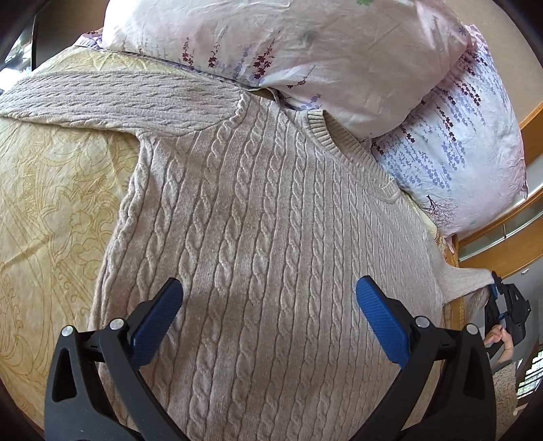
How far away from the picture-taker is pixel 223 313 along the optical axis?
0.394ft

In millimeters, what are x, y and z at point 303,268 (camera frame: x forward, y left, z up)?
(166, -27, -38)

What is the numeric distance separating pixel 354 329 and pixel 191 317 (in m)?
0.144

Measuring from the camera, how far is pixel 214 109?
194mm

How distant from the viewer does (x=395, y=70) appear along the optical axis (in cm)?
17.8

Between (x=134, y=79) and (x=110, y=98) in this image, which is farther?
(x=134, y=79)

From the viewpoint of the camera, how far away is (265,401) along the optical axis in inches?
4.04

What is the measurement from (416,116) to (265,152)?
302 millimetres

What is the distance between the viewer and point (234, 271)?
0.137 meters

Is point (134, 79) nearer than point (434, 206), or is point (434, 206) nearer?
point (134, 79)

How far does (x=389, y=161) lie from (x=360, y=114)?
0.426 feet

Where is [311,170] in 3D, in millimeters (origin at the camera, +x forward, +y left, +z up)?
(227, -47, 58)

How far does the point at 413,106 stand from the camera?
0.770 ft

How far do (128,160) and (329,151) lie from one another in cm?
24.1

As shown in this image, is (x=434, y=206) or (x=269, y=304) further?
(x=434, y=206)

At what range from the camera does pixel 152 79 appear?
0.170 meters

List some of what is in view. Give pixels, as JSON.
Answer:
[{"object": "beige cable-knit sweater", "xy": [258, 217]}, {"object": "yellow patterned bedspread", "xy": [51, 204]}]

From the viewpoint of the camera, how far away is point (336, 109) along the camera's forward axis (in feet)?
0.812
